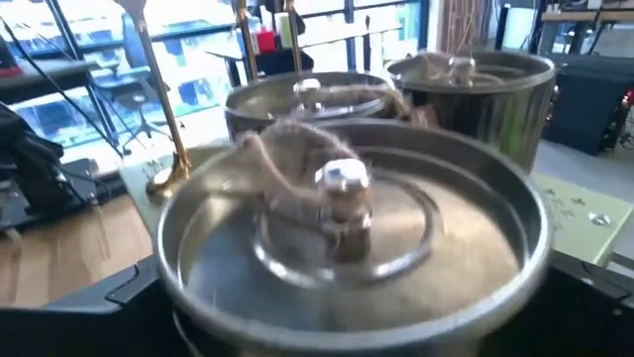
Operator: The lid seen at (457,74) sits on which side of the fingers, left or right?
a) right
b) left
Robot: a
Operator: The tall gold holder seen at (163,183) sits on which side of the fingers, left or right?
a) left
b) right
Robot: a
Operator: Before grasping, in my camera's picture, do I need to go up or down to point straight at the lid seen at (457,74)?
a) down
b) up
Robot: b
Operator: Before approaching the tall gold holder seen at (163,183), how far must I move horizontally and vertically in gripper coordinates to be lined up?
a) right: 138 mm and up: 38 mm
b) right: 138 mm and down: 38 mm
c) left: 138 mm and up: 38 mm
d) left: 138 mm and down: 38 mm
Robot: d
